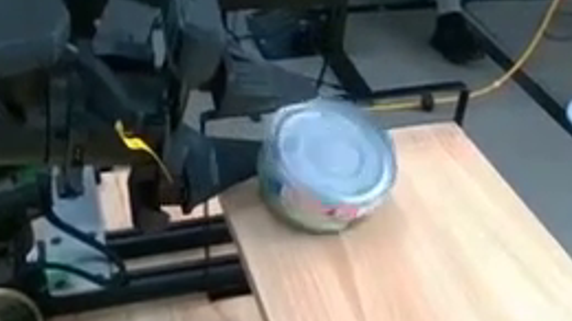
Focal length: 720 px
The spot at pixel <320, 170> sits 16.6 in from the camera.
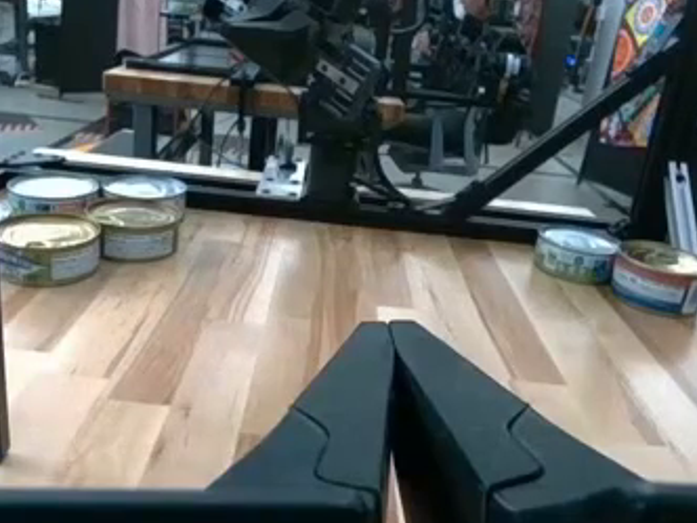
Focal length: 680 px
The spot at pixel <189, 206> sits 29.9 in from the camera.
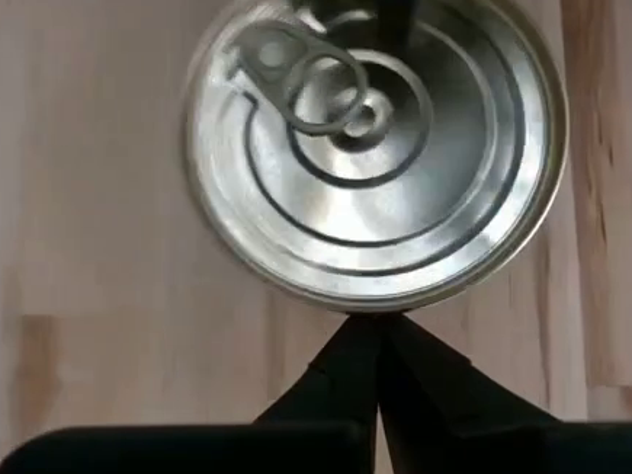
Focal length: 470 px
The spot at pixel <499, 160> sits 4.5 in from the camera.
